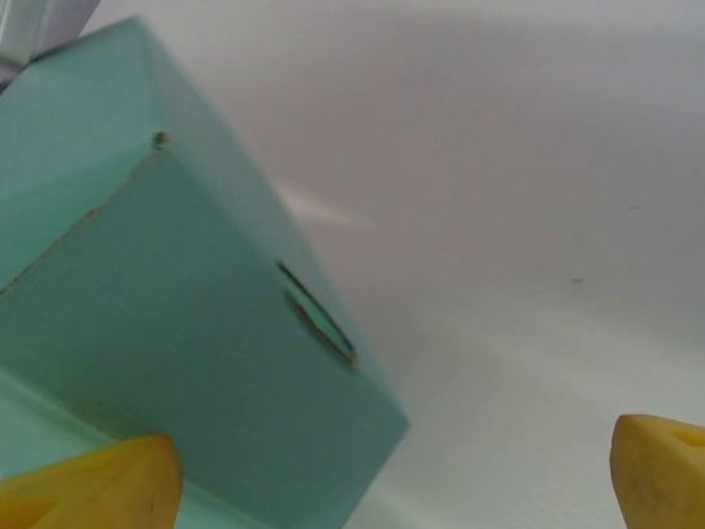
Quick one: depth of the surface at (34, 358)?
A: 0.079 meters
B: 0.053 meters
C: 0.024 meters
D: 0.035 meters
A
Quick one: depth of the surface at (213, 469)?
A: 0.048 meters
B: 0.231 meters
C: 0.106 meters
C
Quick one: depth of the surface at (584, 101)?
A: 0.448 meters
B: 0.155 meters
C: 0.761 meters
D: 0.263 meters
D
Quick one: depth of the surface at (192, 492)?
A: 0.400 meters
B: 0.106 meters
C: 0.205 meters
B
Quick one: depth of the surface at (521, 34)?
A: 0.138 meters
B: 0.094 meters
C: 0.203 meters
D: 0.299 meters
D
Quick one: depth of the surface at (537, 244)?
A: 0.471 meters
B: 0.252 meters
B
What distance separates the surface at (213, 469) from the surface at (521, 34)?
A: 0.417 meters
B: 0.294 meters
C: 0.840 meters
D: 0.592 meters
B
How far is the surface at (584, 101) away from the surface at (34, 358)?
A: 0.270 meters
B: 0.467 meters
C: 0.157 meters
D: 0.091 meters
A
